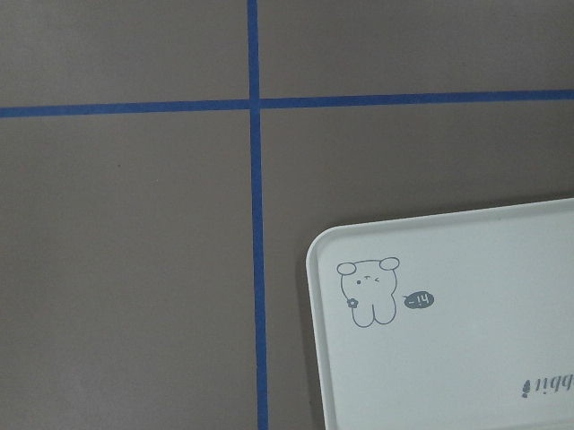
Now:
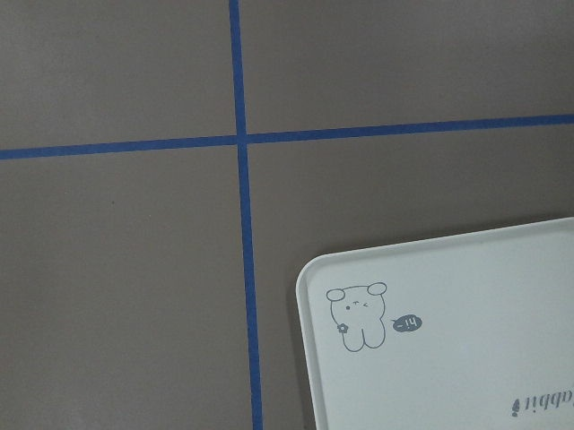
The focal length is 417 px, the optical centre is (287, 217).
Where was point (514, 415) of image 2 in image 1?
[524, 396]
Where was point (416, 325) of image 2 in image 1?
[428, 302]
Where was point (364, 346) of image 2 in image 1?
[374, 321]
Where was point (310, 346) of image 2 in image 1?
[319, 319]
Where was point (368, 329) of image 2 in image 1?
[378, 304]
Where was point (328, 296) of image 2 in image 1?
[339, 269]
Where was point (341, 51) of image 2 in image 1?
[361, 14]
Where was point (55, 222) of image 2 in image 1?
[58, 184]
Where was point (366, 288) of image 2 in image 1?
[378, 262]
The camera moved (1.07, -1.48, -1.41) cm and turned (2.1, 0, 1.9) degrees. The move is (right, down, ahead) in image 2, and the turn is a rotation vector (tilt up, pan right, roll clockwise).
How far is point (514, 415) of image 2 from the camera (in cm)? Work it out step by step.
Same point in image 1: (524, 396)
Lens distortion: small
Without the rotation = (524, 396) rotated by (-2.1, 0, -1.9) degrees = (534, 406)
Shift in x = 534 - 514 = 20 px
Pixels from centre = 534 - 287 = 247 px
Depth = (focal length × move right - pixels from centre × move ahead) / shift = (417 × 1.07 - 247 × (-1.41)) / 20 = (446.19 - (-348.27)) / 20 = 794.46 / 20 = 39.7 cm
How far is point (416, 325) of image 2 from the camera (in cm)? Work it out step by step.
Same point in image 1: (428, 302)
Lens distortion: small
Without the rotation = (428, 302) rotated by (-2.1, 0, -1.9) degrees = (432, 313)
Shift in x = 432 - 416 = 16 px
Pixels from centre = 432 - 287 = 145 px
Depth = (focal length × move right - pixels from centre × move ahead) / shift = (417 × 1.07 - 145 × (-1.41)) / 16 = (446.19 - (-204.45)) / 16 = 650.64 / 16 = 40.7 cm
